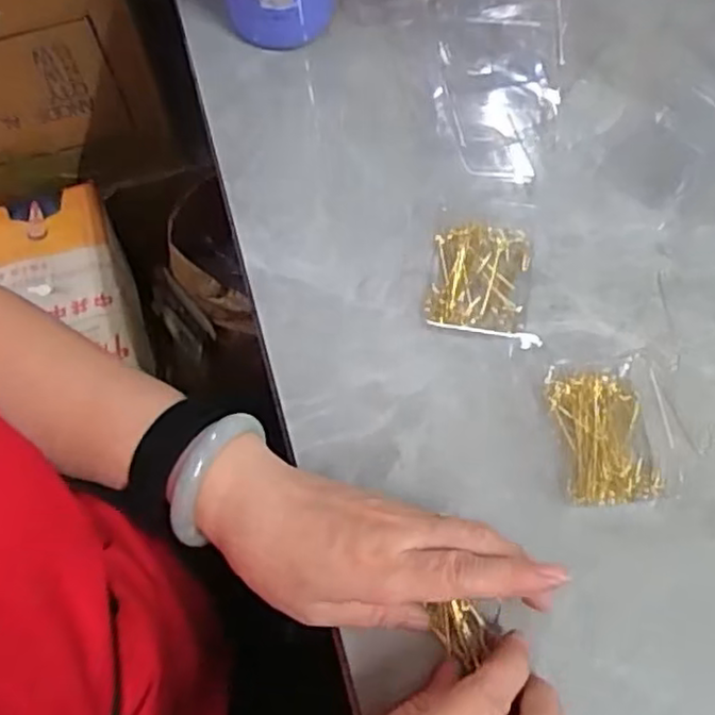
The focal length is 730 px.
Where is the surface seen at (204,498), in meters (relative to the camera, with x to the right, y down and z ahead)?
(-0.070, 0.065, 0.336)

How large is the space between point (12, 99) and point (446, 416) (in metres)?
0.590

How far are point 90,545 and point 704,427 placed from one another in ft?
1.055

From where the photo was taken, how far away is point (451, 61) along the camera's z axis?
1.588ft

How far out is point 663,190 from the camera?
455 mm

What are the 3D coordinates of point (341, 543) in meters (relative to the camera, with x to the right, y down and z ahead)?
(-0.007, 0.080, 0.317)

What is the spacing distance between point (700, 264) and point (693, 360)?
0.065m

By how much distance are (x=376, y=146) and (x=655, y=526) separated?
0.279 metres

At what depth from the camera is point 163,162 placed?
85.3 cm

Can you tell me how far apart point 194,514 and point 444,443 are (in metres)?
0.136

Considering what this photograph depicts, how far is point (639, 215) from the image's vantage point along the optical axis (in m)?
0.449

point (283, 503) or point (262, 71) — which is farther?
point (262, 71)

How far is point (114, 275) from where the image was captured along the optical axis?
0.772 meters

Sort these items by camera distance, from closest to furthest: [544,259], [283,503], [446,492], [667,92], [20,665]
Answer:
[20,665] < [283,503] < [446,492] < [544,259] < [667,92]

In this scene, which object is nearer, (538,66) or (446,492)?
(446,492)

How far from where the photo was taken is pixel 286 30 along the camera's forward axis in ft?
1.620

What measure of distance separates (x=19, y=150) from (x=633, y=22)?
624 mm

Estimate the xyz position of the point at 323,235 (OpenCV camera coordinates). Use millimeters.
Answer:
(-21, -75, 448)

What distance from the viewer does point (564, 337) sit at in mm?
421

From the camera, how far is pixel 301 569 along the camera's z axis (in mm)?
312

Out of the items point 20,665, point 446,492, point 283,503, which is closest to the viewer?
point 20,665

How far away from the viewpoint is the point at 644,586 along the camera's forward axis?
36.9cm

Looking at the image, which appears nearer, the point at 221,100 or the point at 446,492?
the point at 446,492
